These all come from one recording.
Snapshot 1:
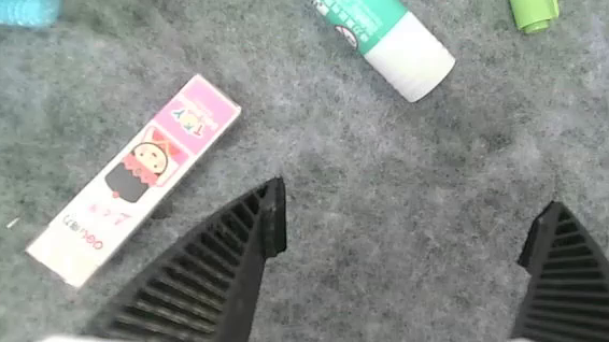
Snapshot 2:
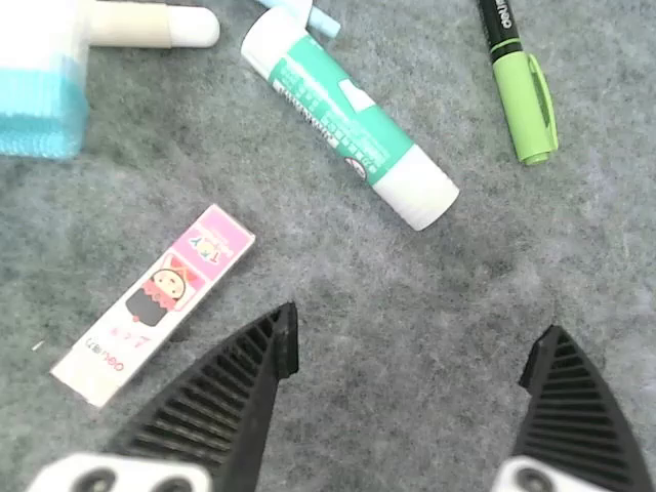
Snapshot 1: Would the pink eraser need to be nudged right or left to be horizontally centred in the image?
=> right
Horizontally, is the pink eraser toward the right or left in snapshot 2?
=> left
